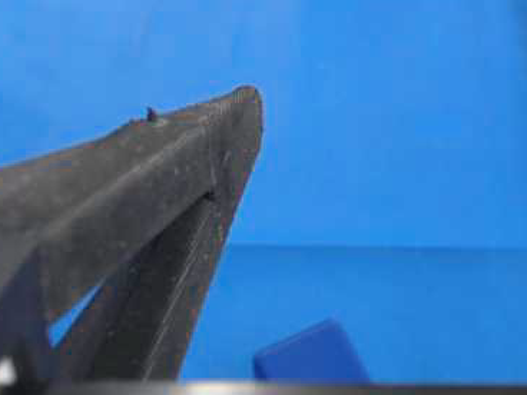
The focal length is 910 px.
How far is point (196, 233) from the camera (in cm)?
14.0
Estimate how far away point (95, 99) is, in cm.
50.3
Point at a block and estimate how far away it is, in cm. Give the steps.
Location: (311, 357)
Endpoints: (258, 351), (355, 351)
Size in the image = 355 - 258 = 97 px
Actual size ≈ 4.1 cm
Distance = focal length * actual size / size in the image = 910 * 4.1 / 97 = 38.5 cm
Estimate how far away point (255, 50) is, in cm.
53.6
